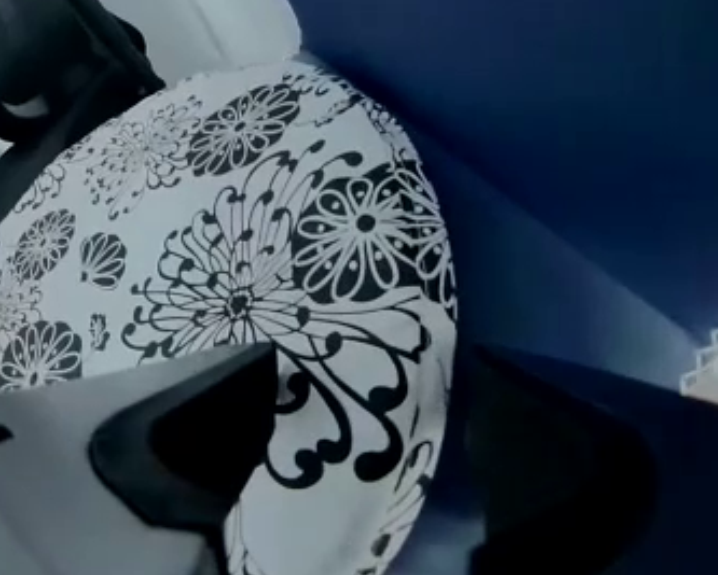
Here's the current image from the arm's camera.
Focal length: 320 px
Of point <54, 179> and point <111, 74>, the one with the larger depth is point <111, 74>.
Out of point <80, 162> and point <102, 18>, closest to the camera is point <80, 162>.
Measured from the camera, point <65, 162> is 9.7 inches away.
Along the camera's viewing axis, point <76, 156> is 9.7 inches out.
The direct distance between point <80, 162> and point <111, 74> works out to 15.8 inches.
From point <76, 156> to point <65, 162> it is 0.6 inches.
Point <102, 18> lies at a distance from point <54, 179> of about 13.4 inches.
